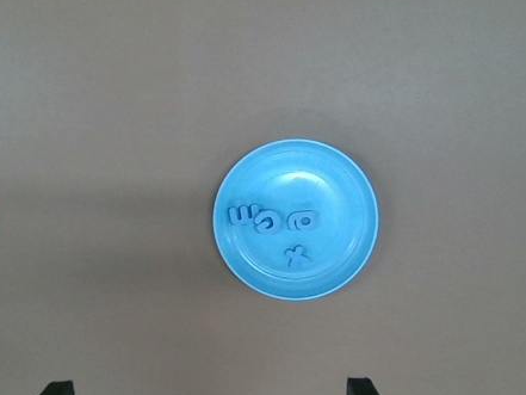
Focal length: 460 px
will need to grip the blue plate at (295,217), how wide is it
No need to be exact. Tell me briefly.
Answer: Measured across, the blue plate at (295,217) comes to 20 centimeters.
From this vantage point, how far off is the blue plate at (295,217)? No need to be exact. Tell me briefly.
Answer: The depth of the blue plate at (295,217) is 57 centimeters.
